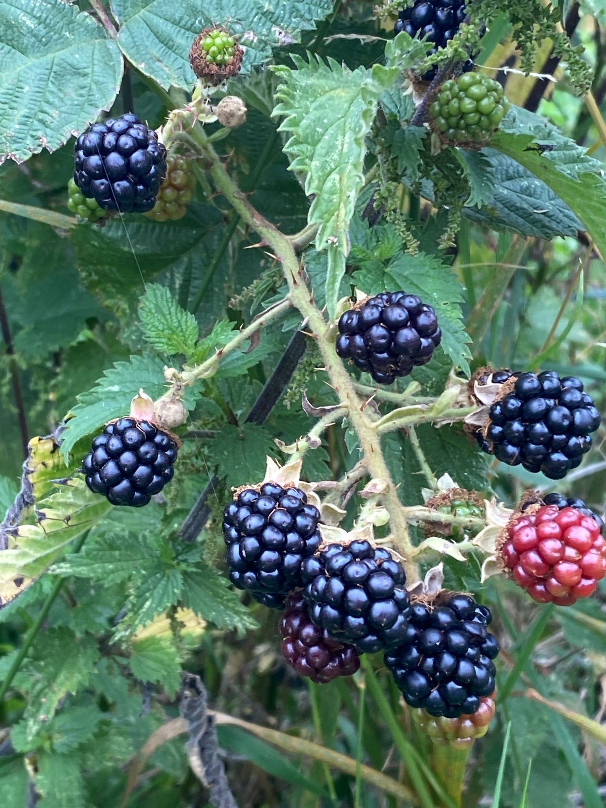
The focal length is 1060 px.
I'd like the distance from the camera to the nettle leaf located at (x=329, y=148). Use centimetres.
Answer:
about 19.1 centimeters
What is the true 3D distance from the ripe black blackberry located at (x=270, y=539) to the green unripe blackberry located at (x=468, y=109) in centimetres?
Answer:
about 9.4 centimeters
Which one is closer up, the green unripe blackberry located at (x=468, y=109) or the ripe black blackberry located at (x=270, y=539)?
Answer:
the ripe black blackberry
